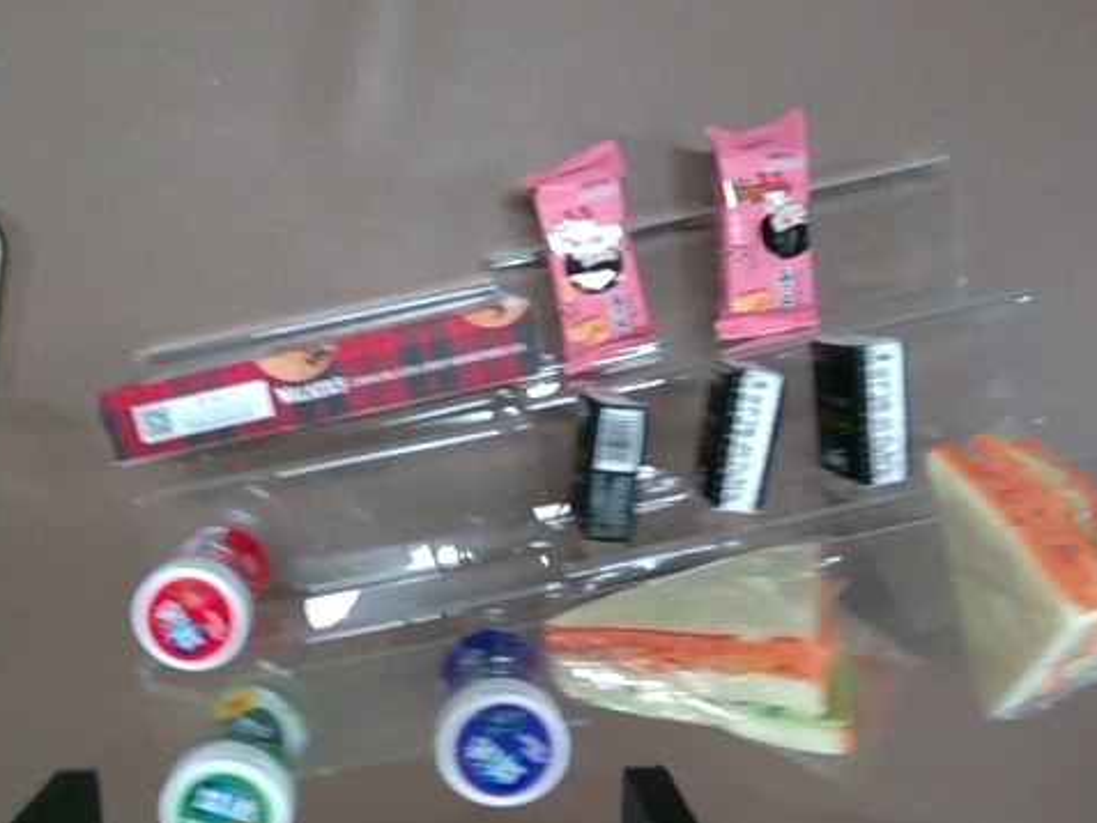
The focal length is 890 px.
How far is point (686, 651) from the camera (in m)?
0.393
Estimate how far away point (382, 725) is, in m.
0.625
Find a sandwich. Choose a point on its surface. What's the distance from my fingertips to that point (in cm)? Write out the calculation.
Where the fingertips would meet: pixel (370, 777), depth ≈ 15.5 cm
Sandwich: pixel (1052, 587), depth ≈ 36.1 cm
Ahead = object depth - fingertip depth = 36.1 - 15.5 = 20.6 cm
Right of the fingertips ≈ 26.7 cm
Down from the fingertips ≈ -0.6 cm
Straight-line distance = √(ahead² + right² + down²) = √(20.6² + 26.7² + (-0.6)²) = 33.7 cm
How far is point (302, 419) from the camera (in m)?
0.478
